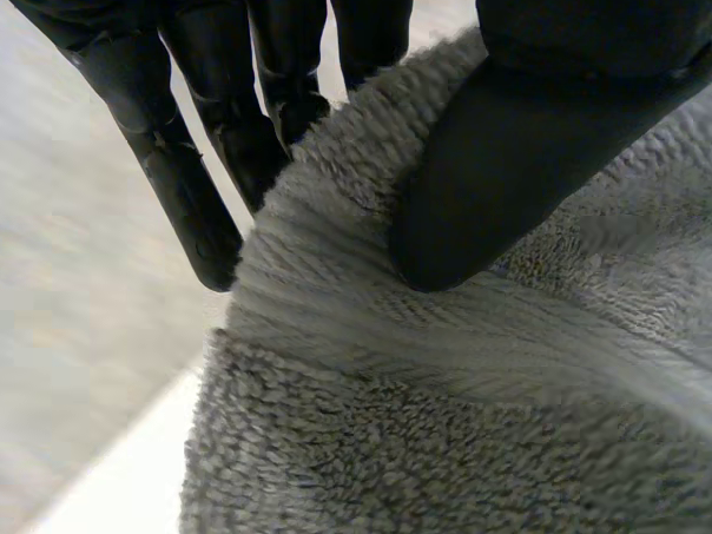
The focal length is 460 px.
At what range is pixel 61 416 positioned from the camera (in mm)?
493

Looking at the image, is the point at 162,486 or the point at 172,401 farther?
the point at 172,401

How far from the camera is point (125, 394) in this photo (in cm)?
51.9

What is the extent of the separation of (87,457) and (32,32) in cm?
45.0

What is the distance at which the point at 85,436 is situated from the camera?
504mm

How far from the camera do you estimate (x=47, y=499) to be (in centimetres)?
49.3

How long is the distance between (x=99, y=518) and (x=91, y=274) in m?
0.256

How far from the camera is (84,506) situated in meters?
0.507

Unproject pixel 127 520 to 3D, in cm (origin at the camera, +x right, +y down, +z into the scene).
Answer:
(-21.8, 24.2, 43.2)

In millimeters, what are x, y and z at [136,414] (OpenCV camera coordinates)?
(-253, 170, 525)

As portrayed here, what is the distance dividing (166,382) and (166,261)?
0.143 meters

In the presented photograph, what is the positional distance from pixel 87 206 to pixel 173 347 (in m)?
0.180

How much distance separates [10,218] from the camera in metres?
0.461

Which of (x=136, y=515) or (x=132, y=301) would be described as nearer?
(x=136, y=515)

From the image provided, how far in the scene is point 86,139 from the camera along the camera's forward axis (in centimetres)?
48.5

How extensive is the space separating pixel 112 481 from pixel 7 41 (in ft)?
1.552

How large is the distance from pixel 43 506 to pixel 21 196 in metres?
0.332

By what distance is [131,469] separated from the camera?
511 millimetres

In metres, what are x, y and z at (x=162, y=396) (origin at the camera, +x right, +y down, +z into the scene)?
(-0.227, 0.152, 0.536)

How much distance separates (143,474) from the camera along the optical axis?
486 mm
